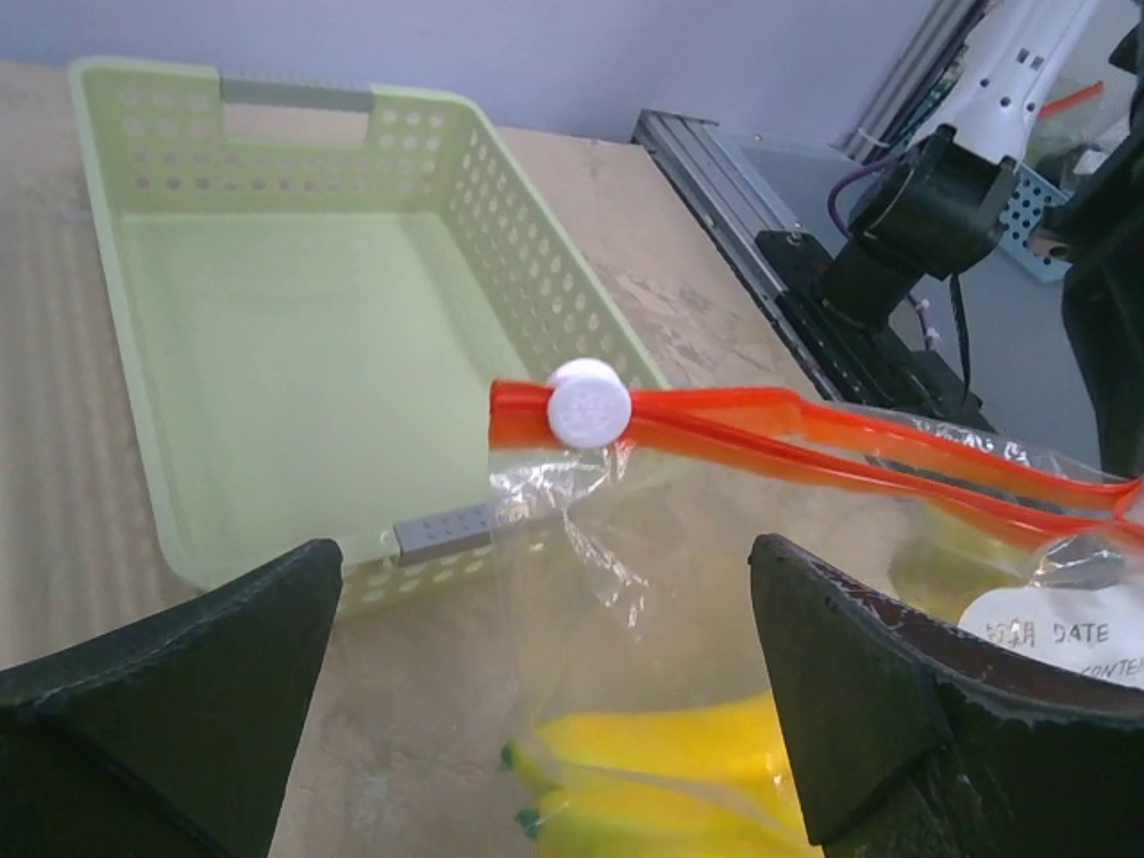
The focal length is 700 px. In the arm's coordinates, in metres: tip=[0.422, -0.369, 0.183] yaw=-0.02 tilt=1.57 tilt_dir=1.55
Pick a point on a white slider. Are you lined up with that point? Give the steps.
White slider: at (605, 406)
Where the gripper would land if it went straight down: (435, 773)
Gap right in the image ≈ 0.012 m
Gap up in the image ≈ 0.036 m
Image right, in the arm's axes = (cos(yaw), sin(yaw)) = (cos(-0.02), sin(-0.02)) = (1.000, -0.020)
Image up, in the arm's axes = (-sin(yaw), cos(yaw)) = (0.020, 1.000)
Move = gap right · image right + gap up · image up = 0.012 · (1.000, -0.020) + 0.036 · (0.020, 1.000) = (0.013, 0.036) m
Goal = tip + move = (0.422, -0.369) + (0.013, 0.036) = (0.435, -0.333) m
Distance to move = √(0.013² + 0.036²) = 0.038 m
Lined up (within 0.02 m)? 0.038 ≥ 0.02, so no
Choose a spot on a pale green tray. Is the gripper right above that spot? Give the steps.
Pale green tray: at (324, 304)
Where the gripper would land if it went straight down: (435, 773)
Gap right in the image ≈ -0.096 m
Gap up in the image ≈ 0.238 m
Image right, in the arm's axes = (cos(yaw), sin(yaw)) = (cos(-0.02), sin(-0.02)) = (1.000, -0.020)
Image up, in the arm's axes = (-sin(yaw), cos(yaw)) = (0.020, 1.000)
Move = gap right · image right + gap up · image up = -0.096 · (1.000, -0.020) + 0.238 · (0.020, 1.000) = (-0.091, 0.240) m
Goal = tip + move = (0.422, -0.369) + (-0.091, 0.240) = (0.331, -0.129) m
Distance to move = √((-0.091)² + 0.240²) = 0.257 m
Lined up (within 0.02 m)? 0.257 ≥ 0.02, so no
